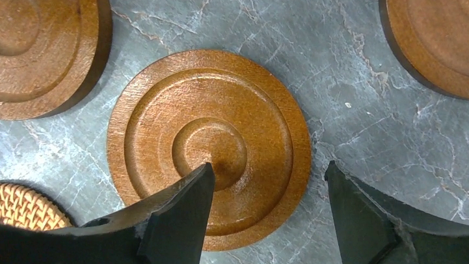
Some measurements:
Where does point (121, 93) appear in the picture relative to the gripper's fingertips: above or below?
above
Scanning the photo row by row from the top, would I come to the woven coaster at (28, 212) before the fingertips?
no
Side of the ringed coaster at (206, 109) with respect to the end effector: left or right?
left
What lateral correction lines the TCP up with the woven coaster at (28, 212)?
left 145 mm
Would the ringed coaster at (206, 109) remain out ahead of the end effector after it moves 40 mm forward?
no
